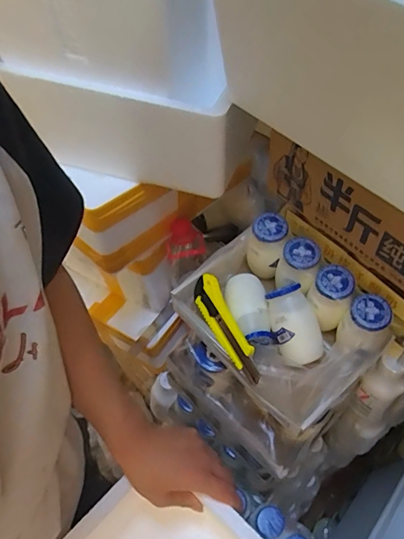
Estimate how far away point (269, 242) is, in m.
0.574
